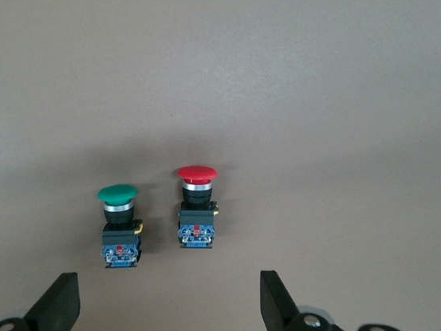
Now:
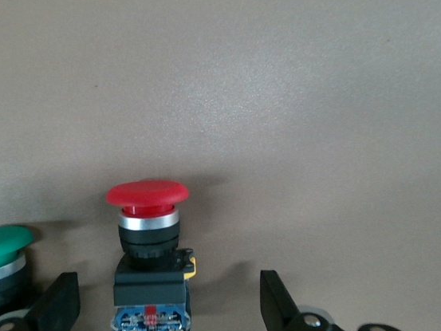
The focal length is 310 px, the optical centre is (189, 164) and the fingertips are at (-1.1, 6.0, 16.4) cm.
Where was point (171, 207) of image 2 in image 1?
[209, 180]
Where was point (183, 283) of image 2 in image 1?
[213, 216]
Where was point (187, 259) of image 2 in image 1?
[214, 206]
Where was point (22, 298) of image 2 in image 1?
[131, 221]
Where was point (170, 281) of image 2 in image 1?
[207, 214]
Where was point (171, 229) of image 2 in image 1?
[208, 191]
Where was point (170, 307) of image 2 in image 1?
[206, 227]
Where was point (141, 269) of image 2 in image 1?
[193, 208]
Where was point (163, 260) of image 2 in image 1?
[203, 205]
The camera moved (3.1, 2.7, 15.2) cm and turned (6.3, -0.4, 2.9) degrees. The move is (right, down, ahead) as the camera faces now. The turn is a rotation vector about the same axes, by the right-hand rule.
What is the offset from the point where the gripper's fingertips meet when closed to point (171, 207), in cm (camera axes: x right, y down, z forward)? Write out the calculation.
Same point in image 1: (209, 180)
Lens distortion: small
With the camera's turn undone = (209, 180) rotated by (-6.3, 0.4, -2.9) degrees = (213, 213)
Disparity in x = 213 - 171 = 42 px
Pixels from centre = 213 - 189 = 24 px
Depth = (focal length * move right - pixels from centre * move ahead) / disparity = (310 * 3.1 - 24 * 15.2) / 42 = (961 - 364.8) / 42 = 596.2 / 42 = 14.2 cm
Right of the camera = (x - centre x) * depth / focal length = (171 - 189) * 14.2 / 310 = -0.8 cm
Down from the camera = (y - centre y) * depth / focal length = (207 - 164) * 14.2 / 310 = 2.0 cm
From the fingertips = (right, down, depth) - fingertips = (-0.8, 2.0, 14.2) - (-1.1, 6.0, 16.4) = (0.3, -4.0, -2.2) cm
Between the fingers? no
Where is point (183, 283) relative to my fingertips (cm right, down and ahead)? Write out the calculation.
Same point in image 1: (213, 216)
Lens distortion: small
With the camera's turn undone = (213, 216) rotated by (-6.3, 0.4, -2.9) degrees = (219, 250)
Disparity in x = 219 - 183 = 36 px
Pixels from centre = 219 - 189 = 30 px
Depth = (focal length * move right - pixels from centre * move ahead) / disparity = (310 * 3.1 - 30 * 15.2) / 36 = (961 - 456) / 36 = 505 / 36 = 14.0 cm
Right of the camera = (x - centre x) * depth / focal length = (183 - 189) * 14.0 / 310 = -0.3 cm
Down from the camera = (y - centre y) * depth / focal length = (283 - 164) * 14.0 / 310 = 5.4 cm
From the fingertips = (right, down, depth) - fingertips = (-0.3, 5.4, 14.0) - (-1.1, 6.0, 16.4) = (0.8, -0.6, -2.4) cm
Between the fingers? yes
